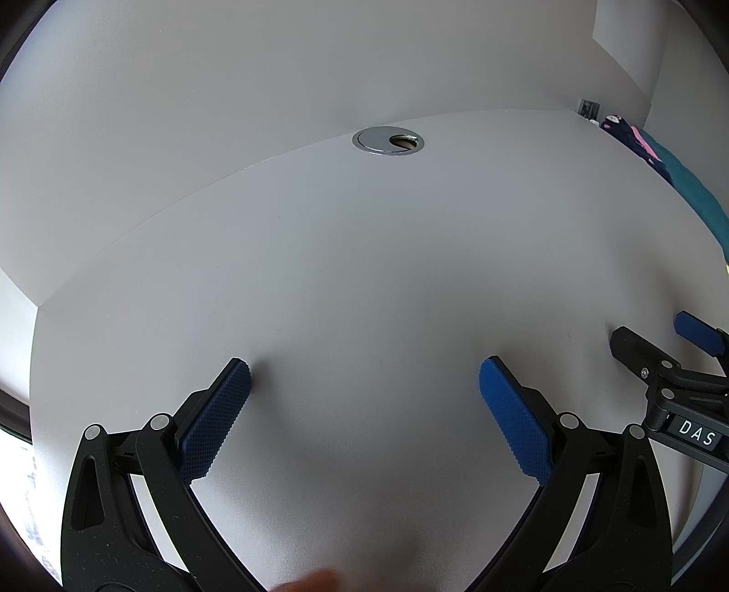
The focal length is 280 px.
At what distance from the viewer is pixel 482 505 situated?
0.264 feet

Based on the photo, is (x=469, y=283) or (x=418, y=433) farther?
(x=469, y=283)

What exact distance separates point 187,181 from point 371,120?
0.620ft

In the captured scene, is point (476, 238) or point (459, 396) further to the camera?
point (476, 238)

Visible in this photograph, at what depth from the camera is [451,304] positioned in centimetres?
13.4

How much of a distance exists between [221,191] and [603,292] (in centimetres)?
29.0

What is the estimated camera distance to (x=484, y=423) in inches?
3.98

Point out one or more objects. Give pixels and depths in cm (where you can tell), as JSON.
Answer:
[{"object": "white desk", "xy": [365, 273], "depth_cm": 14.5}, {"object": "silver cable grommet", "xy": [388, 141]}]

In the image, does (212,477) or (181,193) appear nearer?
(212,477)

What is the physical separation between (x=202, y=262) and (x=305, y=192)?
0.278 ft

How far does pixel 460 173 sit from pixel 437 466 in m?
0.203

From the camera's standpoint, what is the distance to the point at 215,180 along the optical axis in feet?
0.664

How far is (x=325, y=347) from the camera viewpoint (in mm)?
122

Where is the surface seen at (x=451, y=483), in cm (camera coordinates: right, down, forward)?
(3.3, 7.5, 8.7)

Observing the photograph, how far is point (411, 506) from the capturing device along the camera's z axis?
83mm

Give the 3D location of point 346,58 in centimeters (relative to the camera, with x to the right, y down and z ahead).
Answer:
(-1.8, -21.0, 18.9)

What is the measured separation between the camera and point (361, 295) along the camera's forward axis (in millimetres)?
137

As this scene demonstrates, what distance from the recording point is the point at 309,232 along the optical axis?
0.163 metres
